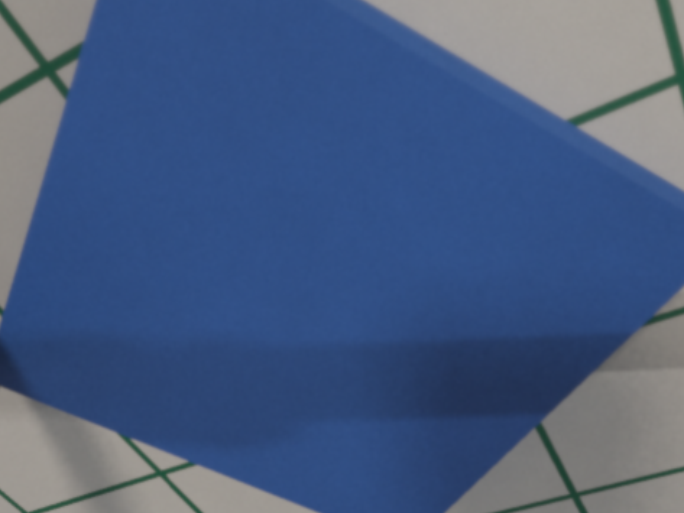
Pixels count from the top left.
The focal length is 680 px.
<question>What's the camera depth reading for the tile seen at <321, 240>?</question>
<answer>80 mm</answer>
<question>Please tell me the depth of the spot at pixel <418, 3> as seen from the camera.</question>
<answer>72 mm</answer>
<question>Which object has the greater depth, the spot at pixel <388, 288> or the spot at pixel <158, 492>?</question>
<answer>The spot at pixel <158, 492></answer>
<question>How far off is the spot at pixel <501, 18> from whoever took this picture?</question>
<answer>72 mm</answer>
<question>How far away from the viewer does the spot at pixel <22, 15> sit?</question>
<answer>77 mm</answer>
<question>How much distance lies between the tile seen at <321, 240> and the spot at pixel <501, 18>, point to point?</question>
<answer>31 mm</answer>
